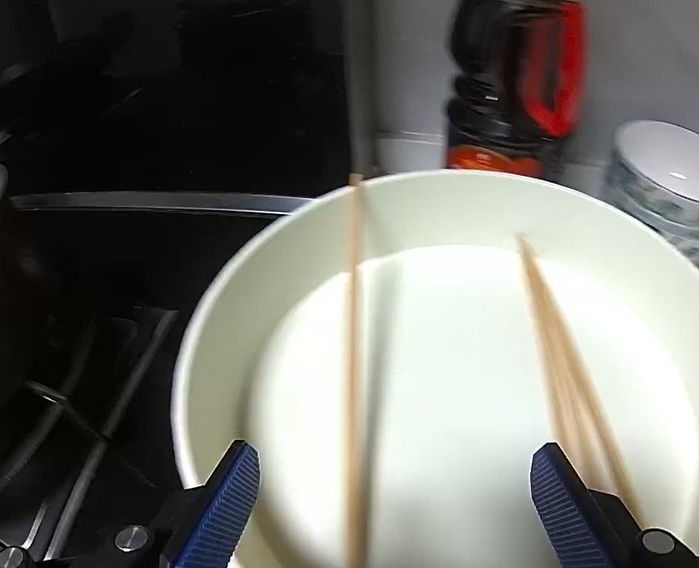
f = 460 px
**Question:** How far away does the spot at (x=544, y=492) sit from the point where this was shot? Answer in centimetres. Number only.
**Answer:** 9.5

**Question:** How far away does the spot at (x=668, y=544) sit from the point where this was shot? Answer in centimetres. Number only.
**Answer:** 5.8

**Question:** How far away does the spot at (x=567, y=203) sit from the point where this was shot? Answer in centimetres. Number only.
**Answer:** 27.8

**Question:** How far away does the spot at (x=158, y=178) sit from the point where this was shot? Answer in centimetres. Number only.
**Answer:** 44.0

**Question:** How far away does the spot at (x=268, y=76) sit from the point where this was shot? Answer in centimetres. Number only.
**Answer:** 33.7

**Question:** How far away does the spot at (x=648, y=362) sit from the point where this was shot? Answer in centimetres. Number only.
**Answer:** 23.8

